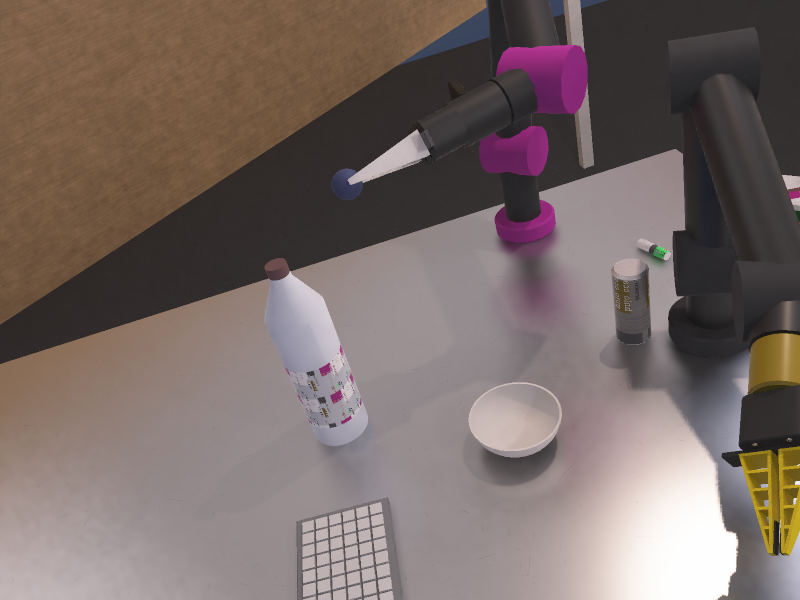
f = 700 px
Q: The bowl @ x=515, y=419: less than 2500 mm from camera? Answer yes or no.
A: Yes
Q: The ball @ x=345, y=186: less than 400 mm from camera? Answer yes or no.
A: No
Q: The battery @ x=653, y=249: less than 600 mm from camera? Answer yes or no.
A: No
